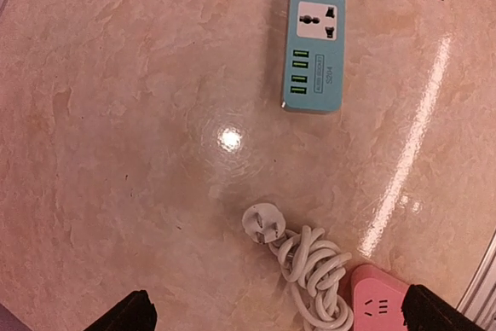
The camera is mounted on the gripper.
Question: Along the approach vector, what's the offset from the TCP to the plug at (264, 223)? Give it in cm.
Answer: 12.5

Question: Could you tell me how far to the left or right the plug at (264, 223) is from the fingers? Give it in cm.
Answer: left by 0.8

